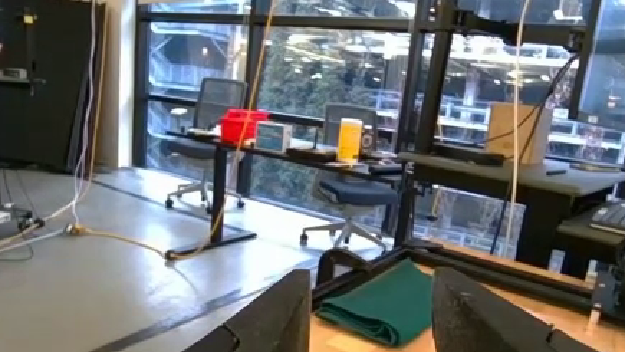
- Guess how far the spot at pixel column 295, row 5 is from the lens. A rough figure will do.
- It's roughly 349 cm from the lens.
- what is distance between the spot at pixel column 295, row 5 and the spot at pixel column 609, row 247
A rough figure will do.
- Approximately 305 cm.
- Which one is closer up, the spot at pixel column 239, row 92 or the spot at pixel column 609, row 247?
- Closer: the spot at pixel column 609, row 247
- what's the real distance the spot at pixel column 197, row 217 to the spot at pixel column 239, row 92
A rough figure will do.
- Somewhere around 91 cm.
